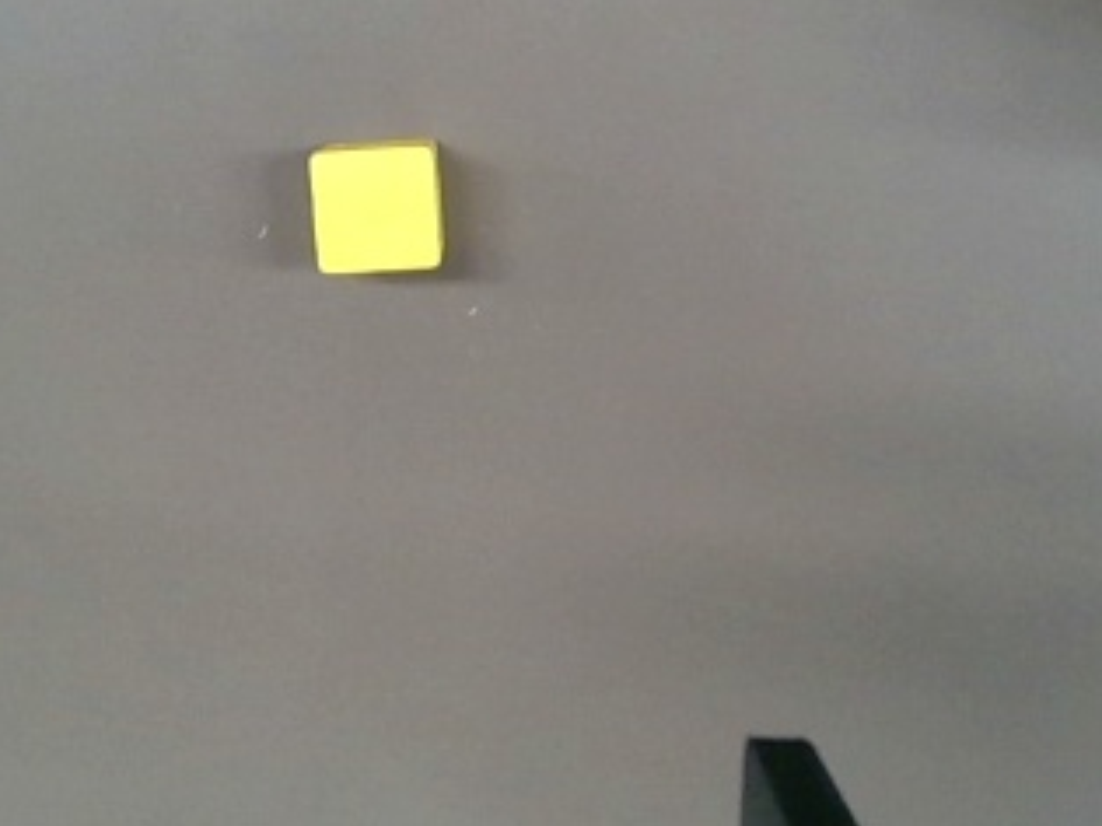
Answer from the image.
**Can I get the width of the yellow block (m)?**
0.050

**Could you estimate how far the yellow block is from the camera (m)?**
0.544

